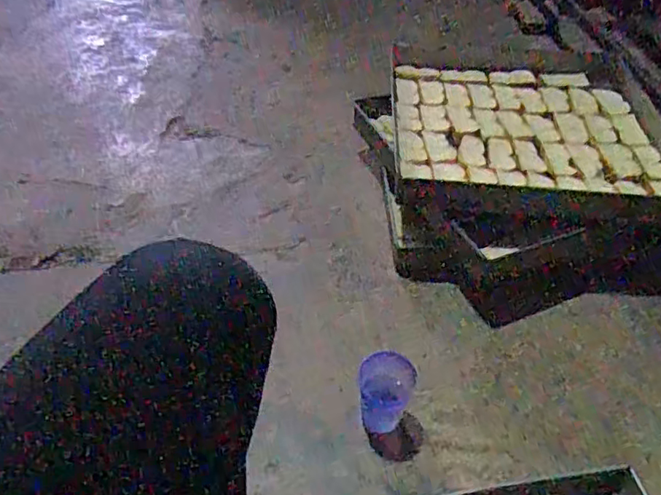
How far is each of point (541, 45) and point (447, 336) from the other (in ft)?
2.201

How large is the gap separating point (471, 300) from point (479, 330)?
0.173ft

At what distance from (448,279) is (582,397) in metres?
0.273

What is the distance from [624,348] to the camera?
0.904 m

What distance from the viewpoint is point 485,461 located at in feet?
2.577

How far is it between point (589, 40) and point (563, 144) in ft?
0.861

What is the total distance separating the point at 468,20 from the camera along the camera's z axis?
1.091 m

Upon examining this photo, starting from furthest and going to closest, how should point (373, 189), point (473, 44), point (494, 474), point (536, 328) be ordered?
point (473, 44) → point (373, 189) → point (536, 328) → point (494, 474)

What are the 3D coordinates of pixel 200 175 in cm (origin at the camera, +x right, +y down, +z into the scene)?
(-26.3, -14.6, 117.7)

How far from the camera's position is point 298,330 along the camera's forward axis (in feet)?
3.174

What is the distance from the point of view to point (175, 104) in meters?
1.321

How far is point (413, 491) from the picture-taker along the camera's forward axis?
2.496ft

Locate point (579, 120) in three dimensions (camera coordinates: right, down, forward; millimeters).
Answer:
(491, -251, 1111)

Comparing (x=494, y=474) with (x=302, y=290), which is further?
(x=302, y=290)

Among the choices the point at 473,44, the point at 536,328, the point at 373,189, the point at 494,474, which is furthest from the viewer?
the point at 473,44

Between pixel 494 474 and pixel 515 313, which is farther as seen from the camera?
pixel 515 313

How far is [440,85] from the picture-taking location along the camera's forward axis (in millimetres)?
1191

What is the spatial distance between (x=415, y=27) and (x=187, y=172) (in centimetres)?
53.6

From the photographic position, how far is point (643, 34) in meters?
1.081

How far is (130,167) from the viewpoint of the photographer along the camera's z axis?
119.1 centimetres

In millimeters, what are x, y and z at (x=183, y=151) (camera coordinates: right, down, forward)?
(-302, -197, 1193)

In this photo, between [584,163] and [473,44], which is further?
[473,44]

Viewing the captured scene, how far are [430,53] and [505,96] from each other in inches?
7.17
